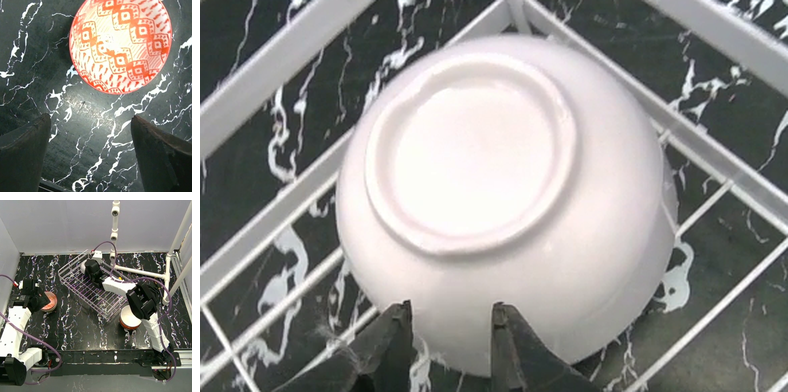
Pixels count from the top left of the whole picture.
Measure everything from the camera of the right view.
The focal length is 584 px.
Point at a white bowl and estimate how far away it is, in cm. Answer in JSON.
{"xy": [498, 189], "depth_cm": 15.0}
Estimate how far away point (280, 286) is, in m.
0.273
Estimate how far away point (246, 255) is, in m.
0.227
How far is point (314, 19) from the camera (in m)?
0.170
